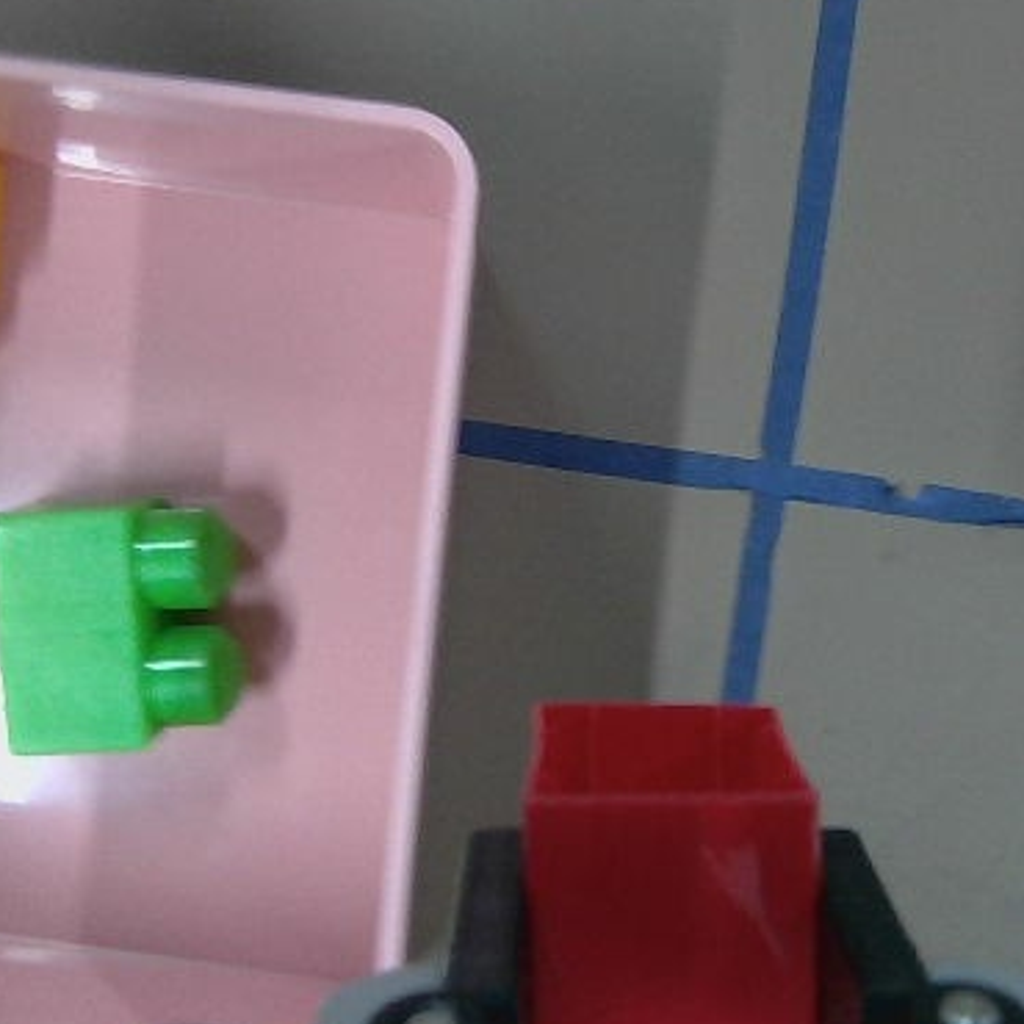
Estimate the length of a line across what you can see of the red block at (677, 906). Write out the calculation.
Real span ~ 3.1 cm
Edge pixels: (524, 906), (820, 906)
Apparent span = 820 - 524 = 296 px
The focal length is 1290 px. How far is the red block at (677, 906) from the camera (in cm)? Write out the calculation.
Distance = focal length * real span / apparent span = 1290 * 3.1 / 296 = 13.5 cm
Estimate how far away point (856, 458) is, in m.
0.36
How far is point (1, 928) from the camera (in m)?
0.37
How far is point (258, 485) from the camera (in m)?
0.36
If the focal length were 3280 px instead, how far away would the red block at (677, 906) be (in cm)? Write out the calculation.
Distance = focal length * real span / apparent span = 3280 * 3.1 / 296 = 34.4 cm
